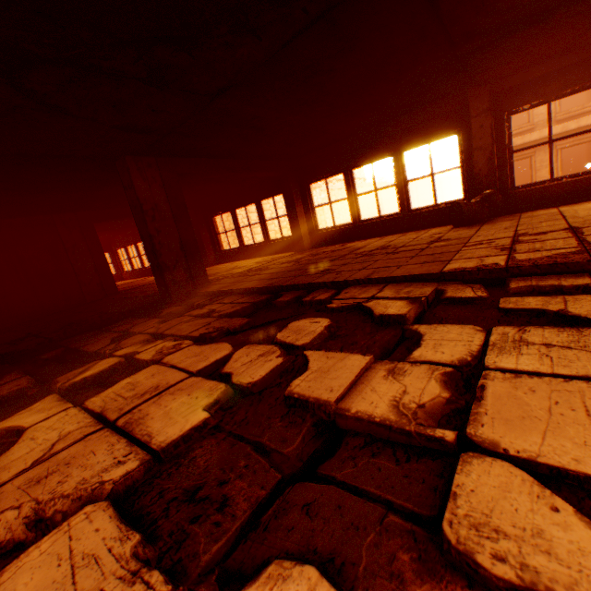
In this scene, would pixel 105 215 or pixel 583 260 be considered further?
pixel 105 215

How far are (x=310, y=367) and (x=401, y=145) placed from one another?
718 centimetres

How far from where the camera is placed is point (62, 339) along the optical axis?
4.62 metres

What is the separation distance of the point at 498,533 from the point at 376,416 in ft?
1.86

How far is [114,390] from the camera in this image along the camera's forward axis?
6.82ft

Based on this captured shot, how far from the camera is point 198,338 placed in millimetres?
3088

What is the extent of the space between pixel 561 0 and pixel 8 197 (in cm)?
939

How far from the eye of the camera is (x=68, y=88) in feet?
9.91

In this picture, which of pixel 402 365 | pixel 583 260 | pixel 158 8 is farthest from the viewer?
pixel 583 260

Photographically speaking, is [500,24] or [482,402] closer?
[482,402]

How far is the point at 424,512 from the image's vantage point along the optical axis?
0.92 m

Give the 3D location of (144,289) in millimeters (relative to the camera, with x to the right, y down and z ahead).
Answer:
(-4626, -184, 9055)

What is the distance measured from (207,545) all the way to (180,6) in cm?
311

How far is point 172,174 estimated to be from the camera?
593 cm

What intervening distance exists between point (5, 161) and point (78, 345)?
2.98 metres

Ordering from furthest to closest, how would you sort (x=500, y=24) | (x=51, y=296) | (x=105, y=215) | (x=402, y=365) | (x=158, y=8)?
(x=105, y=215) → (x=51, y=296) → (x=500, y=24) → (x=158, y=8) → (x=402, y=365)

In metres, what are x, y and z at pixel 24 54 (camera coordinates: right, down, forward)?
(-2.27, -2.02, 2.48)

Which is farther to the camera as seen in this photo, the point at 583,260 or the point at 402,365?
the point at 583,260

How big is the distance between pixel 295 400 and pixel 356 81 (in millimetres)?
4877

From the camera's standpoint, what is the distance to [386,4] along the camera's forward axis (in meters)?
2.91

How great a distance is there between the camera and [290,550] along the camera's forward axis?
0.88 m

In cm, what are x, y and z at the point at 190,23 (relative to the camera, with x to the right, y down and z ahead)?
(-83, -216, 234)

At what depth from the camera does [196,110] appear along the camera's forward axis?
4164mm
